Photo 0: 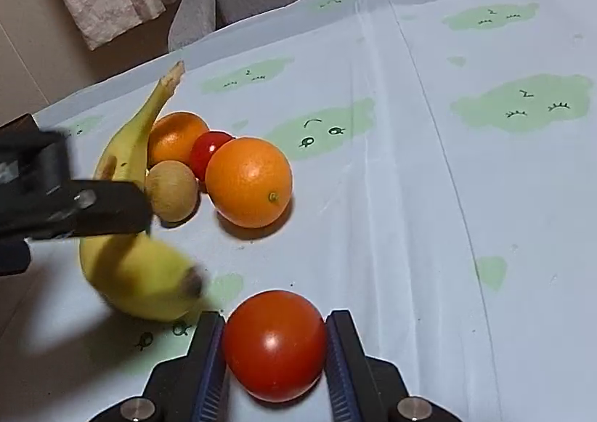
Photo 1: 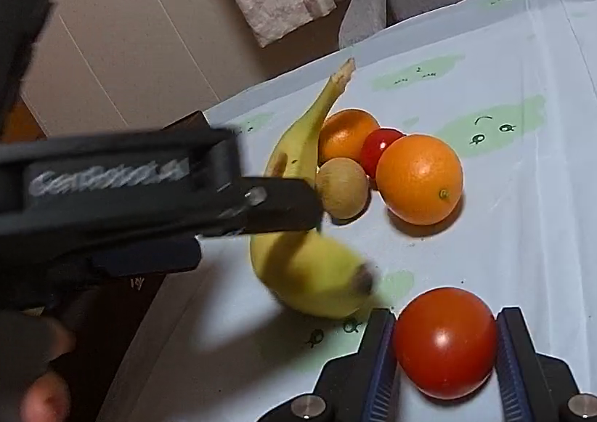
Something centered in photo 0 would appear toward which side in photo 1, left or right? Right.
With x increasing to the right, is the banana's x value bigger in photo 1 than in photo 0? Yes.
